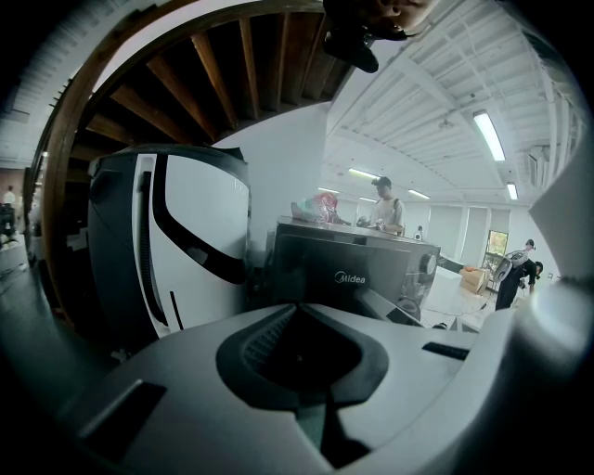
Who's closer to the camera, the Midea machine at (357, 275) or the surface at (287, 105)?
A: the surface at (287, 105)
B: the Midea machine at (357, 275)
B: the Midea machine at (357, 275)
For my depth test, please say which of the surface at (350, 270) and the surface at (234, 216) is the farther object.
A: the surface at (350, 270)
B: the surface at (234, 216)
B: the surface at (234, 216)
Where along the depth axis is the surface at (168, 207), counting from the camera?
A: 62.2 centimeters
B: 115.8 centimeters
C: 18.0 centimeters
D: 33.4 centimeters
D: 33.4 centimeters
